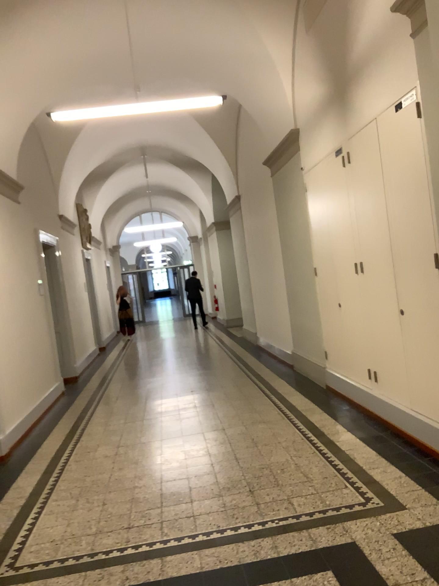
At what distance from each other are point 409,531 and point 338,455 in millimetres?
1099

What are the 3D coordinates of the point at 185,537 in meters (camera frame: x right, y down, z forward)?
(-0.20, 1.40, 2.81)

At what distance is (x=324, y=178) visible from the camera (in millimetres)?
4996

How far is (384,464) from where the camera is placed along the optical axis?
3428mm

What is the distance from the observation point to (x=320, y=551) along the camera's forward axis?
2.49m

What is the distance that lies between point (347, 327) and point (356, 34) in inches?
102

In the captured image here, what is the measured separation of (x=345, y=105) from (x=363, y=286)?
1578 millimetres

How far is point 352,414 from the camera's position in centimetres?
460

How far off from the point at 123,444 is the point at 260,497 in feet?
5.97

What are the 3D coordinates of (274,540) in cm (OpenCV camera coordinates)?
(29, 134, 266)

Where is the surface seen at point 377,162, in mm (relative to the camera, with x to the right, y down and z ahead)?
(1206, -988, 3795)

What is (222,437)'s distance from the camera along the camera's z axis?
444 centimetres

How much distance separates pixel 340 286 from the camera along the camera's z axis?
4.95 metres

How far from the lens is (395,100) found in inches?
133

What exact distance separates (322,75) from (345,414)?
3.17 m

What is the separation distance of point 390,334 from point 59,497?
2793 millimetres

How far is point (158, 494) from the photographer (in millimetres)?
3418

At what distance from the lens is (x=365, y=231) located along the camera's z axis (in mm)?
4199
